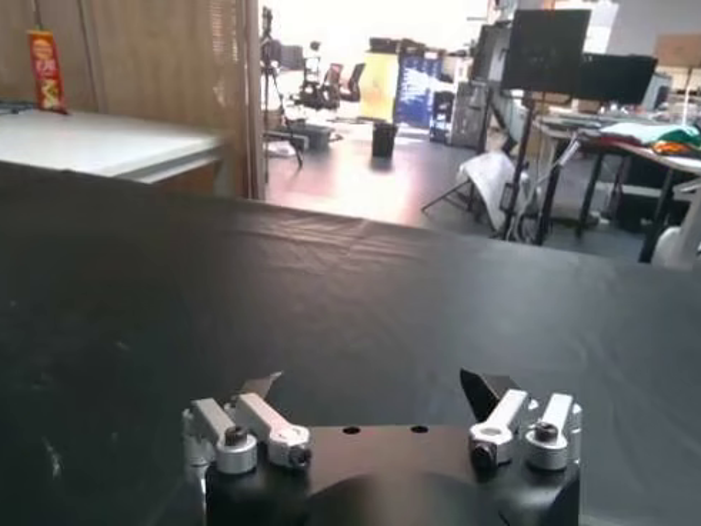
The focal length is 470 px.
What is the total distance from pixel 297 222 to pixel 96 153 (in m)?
0.55

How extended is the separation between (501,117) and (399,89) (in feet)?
9.32

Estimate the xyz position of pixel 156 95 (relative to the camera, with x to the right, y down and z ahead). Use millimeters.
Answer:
(-613, -528, 1485)

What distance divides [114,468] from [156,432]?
0.099 ft

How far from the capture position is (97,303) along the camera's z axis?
406mm

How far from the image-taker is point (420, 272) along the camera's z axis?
508mm

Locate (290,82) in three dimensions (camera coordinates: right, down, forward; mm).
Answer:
(-769, -2310, 6046)

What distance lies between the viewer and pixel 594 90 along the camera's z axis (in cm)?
352.5

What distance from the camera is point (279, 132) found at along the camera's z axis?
5359 millimetres

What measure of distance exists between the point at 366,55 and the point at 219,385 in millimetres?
6354

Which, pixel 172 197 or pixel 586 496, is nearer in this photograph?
pixel 586 496

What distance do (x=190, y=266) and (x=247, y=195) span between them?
0.84 metres

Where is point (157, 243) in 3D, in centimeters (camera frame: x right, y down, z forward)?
(-21.9, -2.2, 53.4)

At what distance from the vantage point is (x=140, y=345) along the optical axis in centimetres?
35.6

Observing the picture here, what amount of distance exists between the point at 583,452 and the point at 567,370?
0.09m

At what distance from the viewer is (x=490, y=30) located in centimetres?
283.4

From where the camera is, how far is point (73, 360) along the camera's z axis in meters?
0.33

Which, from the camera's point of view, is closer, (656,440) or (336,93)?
(656,440)

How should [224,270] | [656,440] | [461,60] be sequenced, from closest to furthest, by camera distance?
[656,440] → [224,270] → [461,60]

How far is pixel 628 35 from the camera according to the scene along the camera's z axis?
575.9 cm

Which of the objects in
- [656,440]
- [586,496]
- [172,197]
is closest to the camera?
[586,496]

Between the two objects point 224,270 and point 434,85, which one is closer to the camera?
point 224,270

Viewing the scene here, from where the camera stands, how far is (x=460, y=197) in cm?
389.0
